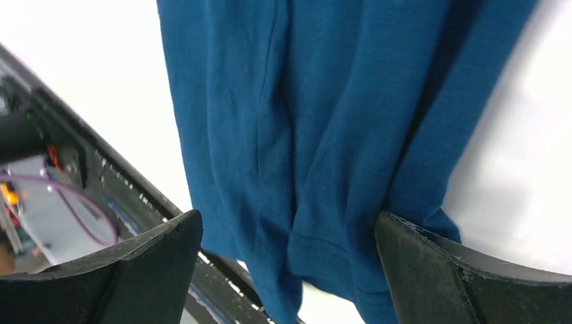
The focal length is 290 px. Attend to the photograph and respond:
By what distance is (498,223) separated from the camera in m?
0.119

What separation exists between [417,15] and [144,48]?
0.190 m

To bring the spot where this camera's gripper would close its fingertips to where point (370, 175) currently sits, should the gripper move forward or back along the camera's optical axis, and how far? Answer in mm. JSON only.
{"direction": "back", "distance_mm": 21}

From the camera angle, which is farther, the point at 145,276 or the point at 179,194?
the point at 179,194

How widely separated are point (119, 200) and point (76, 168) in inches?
3.08

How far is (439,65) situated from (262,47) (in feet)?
0.261

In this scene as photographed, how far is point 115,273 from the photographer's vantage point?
0.242ft

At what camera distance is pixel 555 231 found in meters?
0.109

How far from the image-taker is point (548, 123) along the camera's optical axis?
0.323ft

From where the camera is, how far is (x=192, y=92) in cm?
18.0

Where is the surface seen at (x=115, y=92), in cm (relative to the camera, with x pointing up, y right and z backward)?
(6.5, -15.6, -25.8)

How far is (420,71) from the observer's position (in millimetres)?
106

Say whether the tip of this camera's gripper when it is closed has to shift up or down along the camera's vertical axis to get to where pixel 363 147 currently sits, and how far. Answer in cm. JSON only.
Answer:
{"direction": "up", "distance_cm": 3.4}

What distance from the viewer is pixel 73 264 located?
0.255 ft

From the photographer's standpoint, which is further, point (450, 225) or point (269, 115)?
point (269, 115)

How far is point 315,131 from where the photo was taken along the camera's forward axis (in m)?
0.141

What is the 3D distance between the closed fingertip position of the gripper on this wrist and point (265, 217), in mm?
25

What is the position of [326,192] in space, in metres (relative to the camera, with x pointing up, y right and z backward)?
(-0.013, 0.017, -0.144)

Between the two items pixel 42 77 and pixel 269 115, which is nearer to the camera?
pixel 269 115

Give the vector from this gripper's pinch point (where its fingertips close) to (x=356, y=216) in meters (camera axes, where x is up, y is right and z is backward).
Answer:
(0.003, 0.032, 0.011)

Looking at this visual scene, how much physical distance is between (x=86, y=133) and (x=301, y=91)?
1.049 feet

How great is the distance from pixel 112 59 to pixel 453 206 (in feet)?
0.886

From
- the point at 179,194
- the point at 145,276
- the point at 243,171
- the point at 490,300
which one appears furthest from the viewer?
the point at 179,194

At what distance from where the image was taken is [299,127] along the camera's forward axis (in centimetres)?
14.6

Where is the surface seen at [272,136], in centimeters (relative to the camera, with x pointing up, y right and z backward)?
(1.5, -1.0, -15.0)

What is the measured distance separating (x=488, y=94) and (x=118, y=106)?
0.281 m

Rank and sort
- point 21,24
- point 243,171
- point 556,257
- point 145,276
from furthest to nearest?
point 21,24, point 243,171, point 556,257, point 145,276
